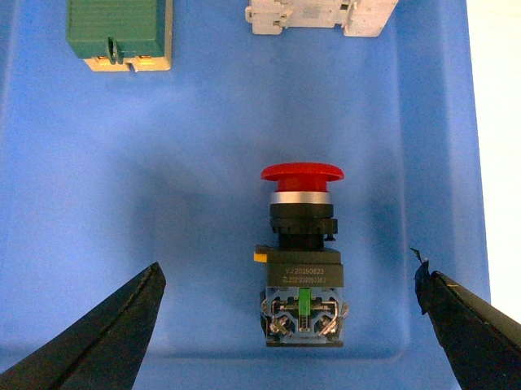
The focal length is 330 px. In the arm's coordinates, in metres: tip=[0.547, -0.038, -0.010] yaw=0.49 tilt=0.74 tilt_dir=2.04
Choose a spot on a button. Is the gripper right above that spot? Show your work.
Button: at (301, 252)
Going straight down, the gripper lands at: (279, 268)
Error right in the image ≈ 0.009 m
Error up in the image ≈ 0.006 m
Image right, in the arm's axes = (cos(yaw), sin(yaw)) = (cos(0.49), sin(0.49)) = (0.882, 0.471)
Image up, in the arm's axes = (-sin(yaw), cos(yaw)) = (-0.471, 0.882)
Move = error right × image right + error up × image up = 0.009 × (0.882, 0.471) + 0.006 × (-0.471, 0.882) = (0.005, 0.010) m
New position = tip + move = (0.547, -0.038) + (0.005, 0.010) = (0.552, -0.028) m
Distance to move = √(0.005² + 0.010²) = 0.011 m
Lined up (within 0.02 m)? 0.011 < 0.02, so yes
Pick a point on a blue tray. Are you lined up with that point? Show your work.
Blue tray: at (163, 203)
Going straight down, the gripper lands at: (279, 268)
Error right in the image ≈ -0.057 m
Error up in the image ≈ 0.033 m
Image right, in the arm's axes = (cos(yaw), sin(yaw)) = (cos(0.49), sin(0.49)) = (0.882, 0.471)
Image up, in the arm's axes = (-sin(yaw), cos(yaw)) = (-0.471, 0.882)
Move = error right × image right + error up × image up = -0.057 × (0.882, 0.471) + 0.033 × (-0.471, 0.882) = (-0.066, 0.002) m
New position = tip + move = (0.547, -0.038) + (-0.066, 0.002) = (0.481, -0.036) m
Distance to move = √((-0.066)² + 0.002²) = 0.066 m
Lined up (within 0.02 m)? 0.066 ≥ 0.02, so no
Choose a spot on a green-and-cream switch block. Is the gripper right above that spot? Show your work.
Green-and-cream switch block: at (118, 32)
Going straight down, the gripper lands at: (279, 268)
Error right in the image ≈ -0.075 m
Error up in the image ≈ 0.106 m
Image right, in the arm's axes = (cos(yaw), sin(yaw)) = (cos(0.49), sin(0.49)) = (0.882, 0.471)
Image up, in the arm's axes = (-sin(yaw), cos(yaw)) = (-0.471, 0.882)
Move = error right × image right + error up × image up = -0.075 × (0.882, 0.471) + 0.106 × (-0.471, 0.882) = (-0.116, 0.058) m
New position = tip + move = (0.547, -0.038) + (-0.116, 0.058) = (0.431, 0.020) m
Distance to move = √((-0.116)² + 0.058²) = 0.130 m
Lined up (within 0.02 m)? 0.130 ≥ 0.02, so no
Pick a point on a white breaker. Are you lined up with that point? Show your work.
White breaker: at (321, 15)
Going straight down, the gripper lands at: (279, 268)
Error right in the image ≈ 0.025 m
Error up in the image ≈ 0.135 m
Image right, in the arm's axes = (cos(yaw), sin(yaw)) = (cos(0.49), sin(0.49)) = (0.882, 0.471)
Image up, in the arm's axes = (-sin(yaw), cos(yaw)) = (-0.471, 0.882)
Move = error right × image right + error up × image up = 0.025 × (0.882, 0.471) + 0.135 × (-0.471, 0.882) = (-0.042, 0.131) m
New position = tip + move = (0.547, -0.038) + (-0.042, 0.131) = (0.505, 0.093) m
Distance to move = √((-0.042)² + 0.131²) = 0.138 m
Lined up (within 0.02 m)? 0.138 ≥ 0.02, so no
